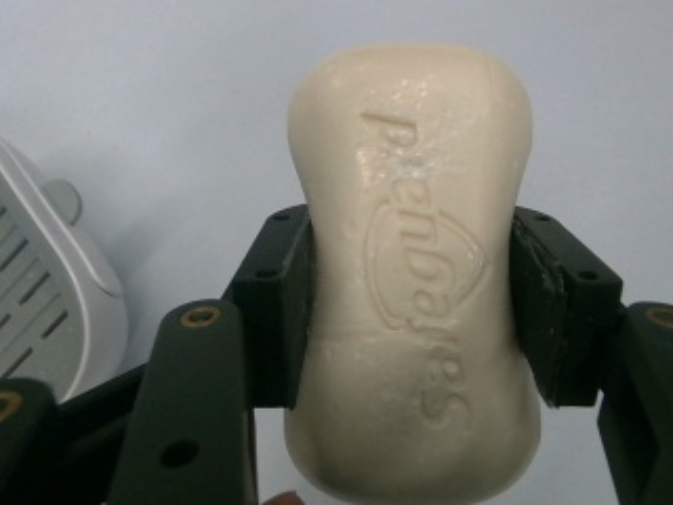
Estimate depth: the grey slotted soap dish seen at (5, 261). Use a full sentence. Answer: Seen from the camera, the grey slotted soap dish seen at (5, 261) lies at a depth of 18.6 cm.
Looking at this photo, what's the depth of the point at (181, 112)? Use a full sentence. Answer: From the viewpoint of this photo, the point at (181, 112) is 23.0 cm away.
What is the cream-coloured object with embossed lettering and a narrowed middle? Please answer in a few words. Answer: A bar of soap
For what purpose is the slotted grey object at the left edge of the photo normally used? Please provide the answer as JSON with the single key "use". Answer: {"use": "holding an item while allowing water to drain away"}
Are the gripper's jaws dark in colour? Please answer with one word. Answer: Yes
